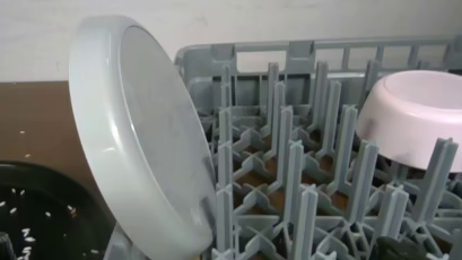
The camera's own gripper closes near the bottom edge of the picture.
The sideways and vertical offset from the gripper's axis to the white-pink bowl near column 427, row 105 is 0.197 m right and 0.043 m down.
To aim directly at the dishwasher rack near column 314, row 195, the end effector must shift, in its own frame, down.
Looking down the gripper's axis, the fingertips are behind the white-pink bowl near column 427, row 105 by 0.208 m.
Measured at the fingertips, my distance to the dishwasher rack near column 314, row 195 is 0.155 m.
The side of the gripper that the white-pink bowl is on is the right.
